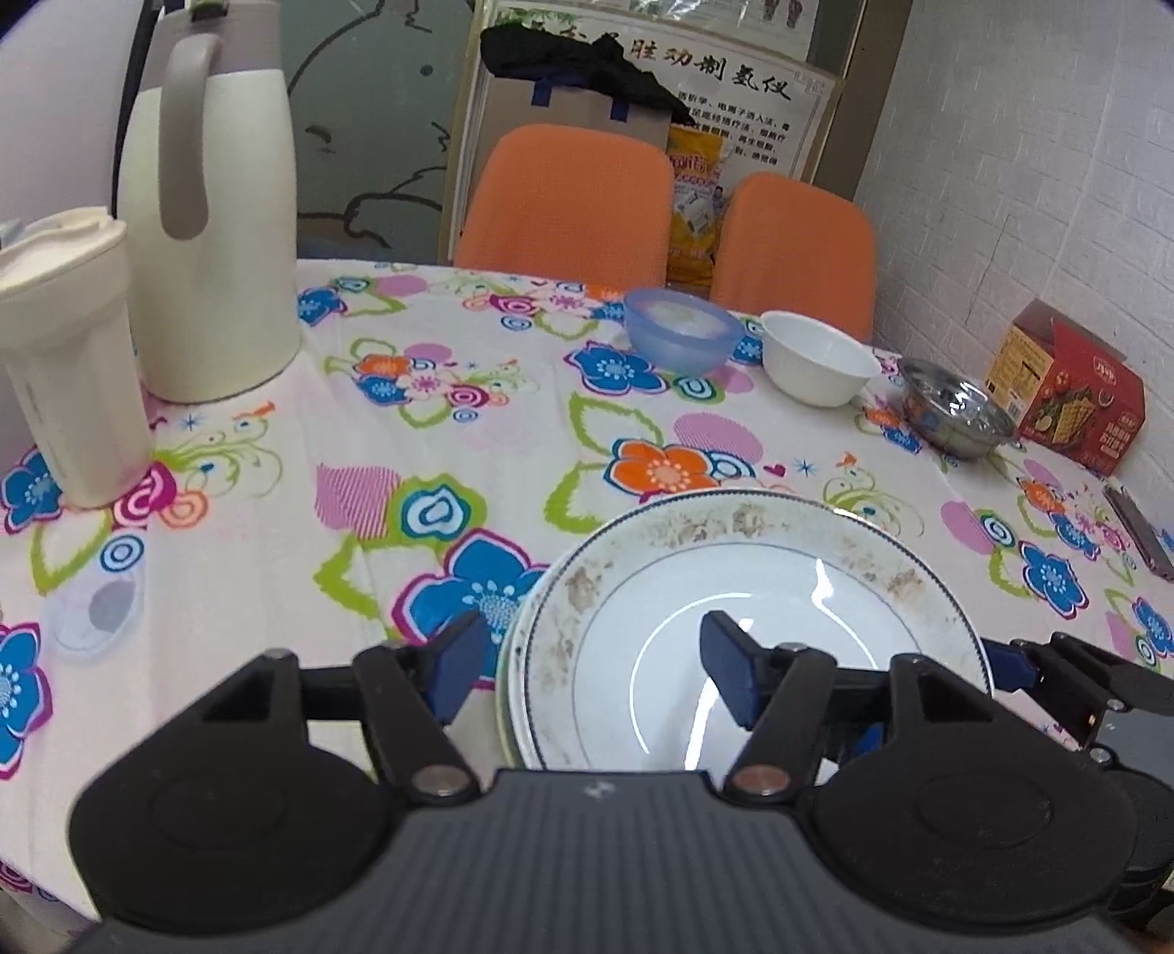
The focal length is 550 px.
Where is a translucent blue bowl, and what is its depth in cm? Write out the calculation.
Position in the image: (654, 326)
Endpoints: (625, 316), (734, 349)
Size in the image = √((734 - 625)² + (349 - 316)²) = 114 px
Real size ≈ 8.5 cm
Distance = focal length · real size / size in the image = 550 · 8.5 / 114 = 41.0 cm
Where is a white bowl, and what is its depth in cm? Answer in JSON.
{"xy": [825, 379], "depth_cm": 39.9}
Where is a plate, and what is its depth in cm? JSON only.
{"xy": [613, 690], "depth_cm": 18.1}
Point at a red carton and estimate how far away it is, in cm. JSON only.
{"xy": [1070, 392], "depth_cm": 48.4}
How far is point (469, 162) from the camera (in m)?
1.101
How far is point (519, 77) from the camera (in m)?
0.919
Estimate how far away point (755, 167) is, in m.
1.244
